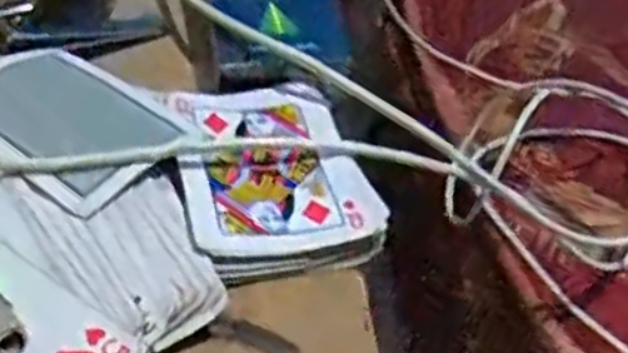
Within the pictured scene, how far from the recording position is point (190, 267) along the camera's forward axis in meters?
0.279

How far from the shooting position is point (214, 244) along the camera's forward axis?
0.288 metres

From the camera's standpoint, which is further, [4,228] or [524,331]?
[524,331]

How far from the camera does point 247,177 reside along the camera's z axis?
31.6 cm

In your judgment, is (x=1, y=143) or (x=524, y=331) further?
(x=524, y=331)

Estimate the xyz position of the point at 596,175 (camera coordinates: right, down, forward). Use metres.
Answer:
(0.180, 0.000, 0.586)

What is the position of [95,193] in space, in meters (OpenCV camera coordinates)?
(-0.073, 0.006, 0.296)

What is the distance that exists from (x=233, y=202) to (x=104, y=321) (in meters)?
0.068

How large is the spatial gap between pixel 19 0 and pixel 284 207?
0.146 m

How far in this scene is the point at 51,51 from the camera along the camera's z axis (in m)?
0.353

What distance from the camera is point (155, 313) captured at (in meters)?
0.262

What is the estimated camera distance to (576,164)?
59.6 cm

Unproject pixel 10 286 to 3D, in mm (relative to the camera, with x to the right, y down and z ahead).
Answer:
(-91, 33, 263)

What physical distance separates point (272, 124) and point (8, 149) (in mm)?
97

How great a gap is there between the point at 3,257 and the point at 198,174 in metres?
0.074

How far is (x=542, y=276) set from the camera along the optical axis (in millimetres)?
490

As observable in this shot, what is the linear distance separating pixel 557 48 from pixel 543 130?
11.2 centimetres

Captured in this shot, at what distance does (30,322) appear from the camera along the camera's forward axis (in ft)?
0.832

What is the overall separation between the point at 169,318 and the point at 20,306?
4.4 centimetres

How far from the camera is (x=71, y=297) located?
263 millimetres

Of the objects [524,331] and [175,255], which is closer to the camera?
[175,255]
